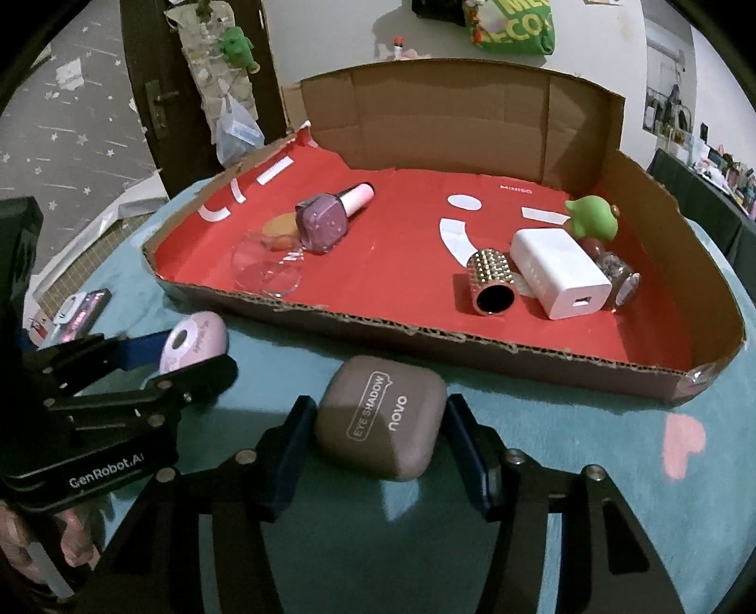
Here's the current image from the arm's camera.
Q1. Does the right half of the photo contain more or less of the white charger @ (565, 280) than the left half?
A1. more

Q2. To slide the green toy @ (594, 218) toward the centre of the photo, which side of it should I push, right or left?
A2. right

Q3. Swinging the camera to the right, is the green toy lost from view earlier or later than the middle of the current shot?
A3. later

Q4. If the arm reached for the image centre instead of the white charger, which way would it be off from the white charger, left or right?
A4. left

